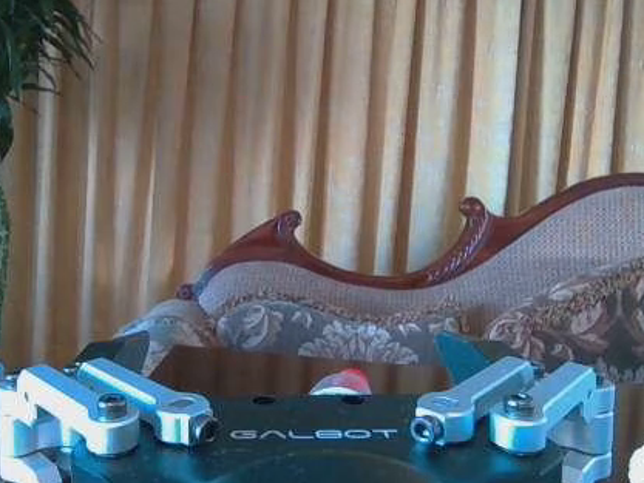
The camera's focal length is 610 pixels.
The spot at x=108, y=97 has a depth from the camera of 2.40 m.
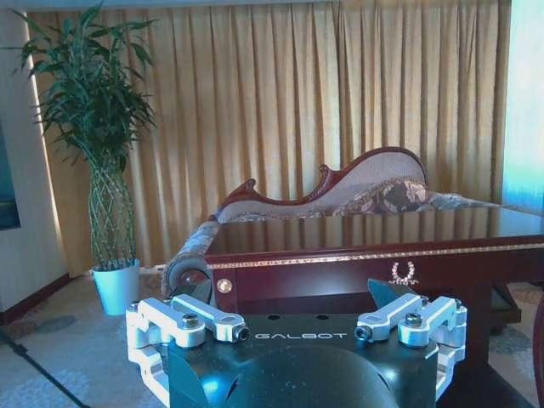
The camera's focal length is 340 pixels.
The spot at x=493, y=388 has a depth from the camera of 1.41 m.
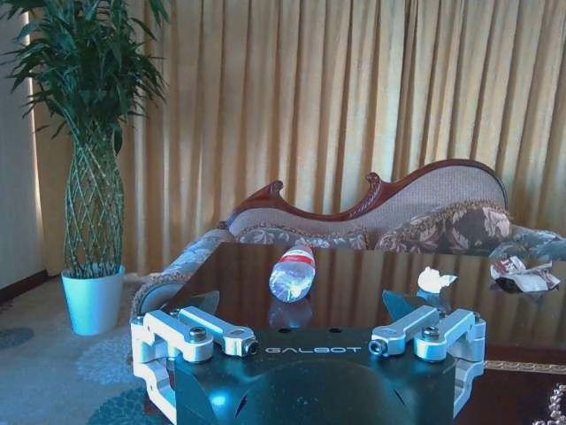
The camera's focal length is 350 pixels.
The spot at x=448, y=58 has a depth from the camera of 2.48 m.
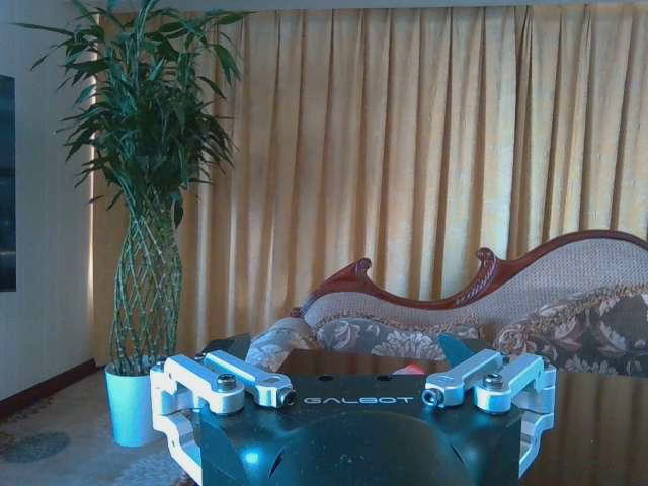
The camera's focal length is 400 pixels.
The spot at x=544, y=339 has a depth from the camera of 1.55 m.
